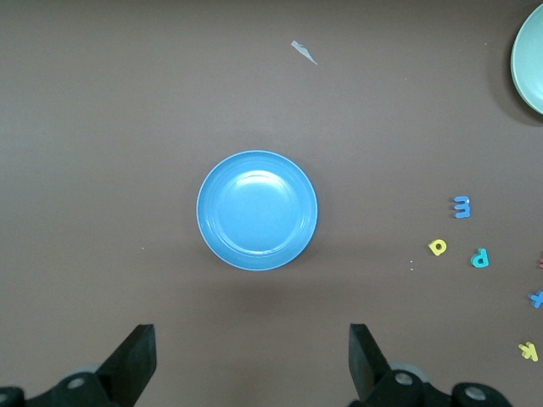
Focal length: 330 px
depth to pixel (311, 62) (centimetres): 53.5
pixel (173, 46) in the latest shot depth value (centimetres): 53.8
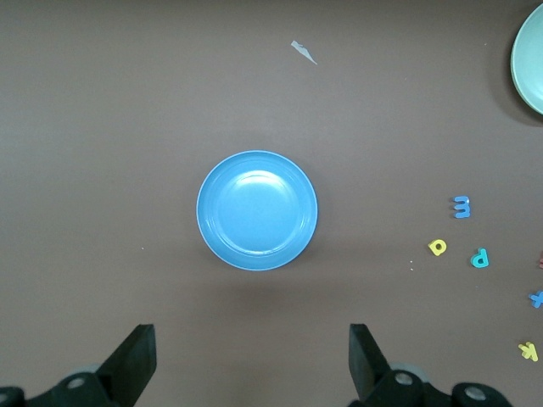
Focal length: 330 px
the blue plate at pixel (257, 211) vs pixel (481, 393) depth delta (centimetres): 46.0
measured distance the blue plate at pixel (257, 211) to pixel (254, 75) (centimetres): 22.4
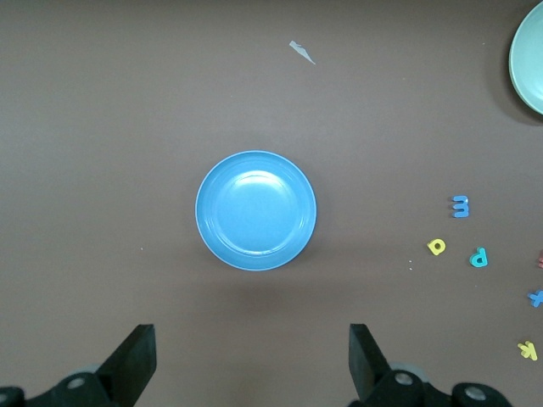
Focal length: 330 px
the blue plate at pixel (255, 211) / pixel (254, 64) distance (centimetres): 24.2
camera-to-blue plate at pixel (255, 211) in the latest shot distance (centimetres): 55.4
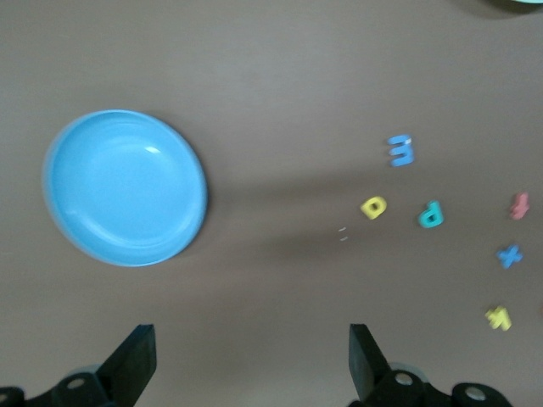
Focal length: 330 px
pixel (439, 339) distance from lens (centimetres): 47.3
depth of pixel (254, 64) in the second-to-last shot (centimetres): 53.8
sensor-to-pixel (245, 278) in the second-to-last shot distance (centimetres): 57.1
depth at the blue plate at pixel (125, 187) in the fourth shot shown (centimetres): 42.3
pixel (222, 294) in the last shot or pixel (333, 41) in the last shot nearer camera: pixel (333, 41) in the last shot
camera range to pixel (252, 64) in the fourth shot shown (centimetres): 38.9
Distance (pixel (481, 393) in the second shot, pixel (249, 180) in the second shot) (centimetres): 47.7
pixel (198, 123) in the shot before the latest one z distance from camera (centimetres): 54.9
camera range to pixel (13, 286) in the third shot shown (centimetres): 58.1
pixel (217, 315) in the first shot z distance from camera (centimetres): 57.8
